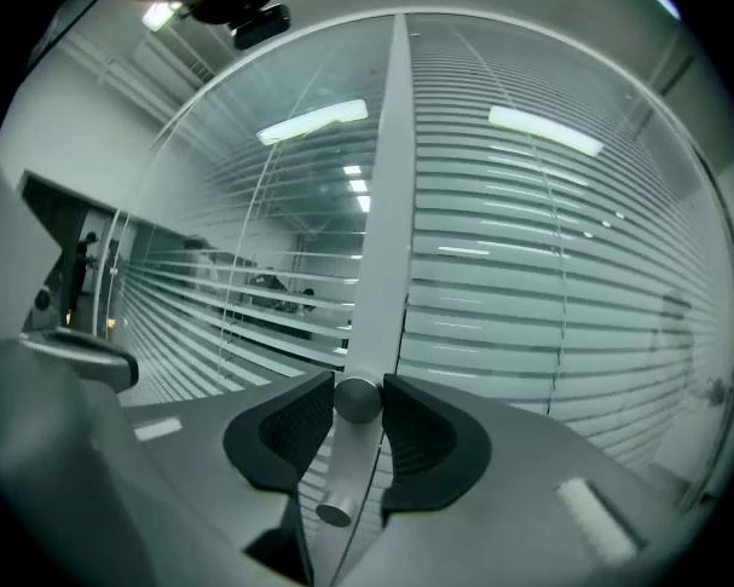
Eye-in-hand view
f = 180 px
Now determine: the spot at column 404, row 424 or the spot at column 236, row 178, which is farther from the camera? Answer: The spot at column 236, row 178
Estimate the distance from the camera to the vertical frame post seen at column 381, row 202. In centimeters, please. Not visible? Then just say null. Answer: 12.8 cm
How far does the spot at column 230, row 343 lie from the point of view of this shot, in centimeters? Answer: 18.4 cm
